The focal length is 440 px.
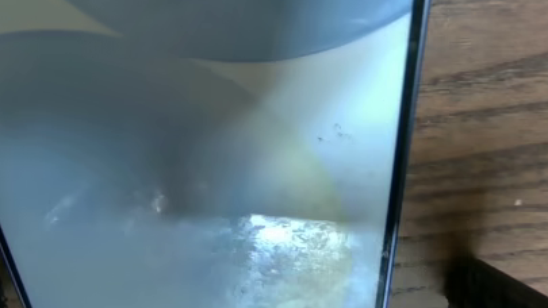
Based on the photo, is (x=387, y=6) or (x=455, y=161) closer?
(x=387, y=6)

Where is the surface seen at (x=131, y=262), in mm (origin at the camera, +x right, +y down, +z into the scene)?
(-28, 21, 85)

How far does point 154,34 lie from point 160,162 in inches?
0.87

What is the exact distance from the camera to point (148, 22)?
0.060m

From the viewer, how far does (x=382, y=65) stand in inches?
2.65

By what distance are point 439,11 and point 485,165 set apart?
3.2 centimetres

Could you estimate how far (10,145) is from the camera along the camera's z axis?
69mm

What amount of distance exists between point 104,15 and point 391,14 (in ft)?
0.133

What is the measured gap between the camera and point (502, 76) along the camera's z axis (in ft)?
0.262

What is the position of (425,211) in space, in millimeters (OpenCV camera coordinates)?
(30, 11, 93)

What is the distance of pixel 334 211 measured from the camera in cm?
8.2

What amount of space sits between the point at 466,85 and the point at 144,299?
7.4 centimetres

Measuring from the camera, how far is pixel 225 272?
87 millimetres

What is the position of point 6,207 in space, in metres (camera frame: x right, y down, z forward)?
(-0.049, 0.010, 0.076)

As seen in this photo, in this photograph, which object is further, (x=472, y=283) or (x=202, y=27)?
(x=472, y=283)

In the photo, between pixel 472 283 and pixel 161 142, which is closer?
pixel 161 142

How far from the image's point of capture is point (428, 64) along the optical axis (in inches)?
3.04

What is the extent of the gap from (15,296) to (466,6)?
10.9 centimetres

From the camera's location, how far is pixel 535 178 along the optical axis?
9.2 centimetres

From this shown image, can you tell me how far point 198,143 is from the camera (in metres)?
0.071

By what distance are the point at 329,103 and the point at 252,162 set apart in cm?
1.6
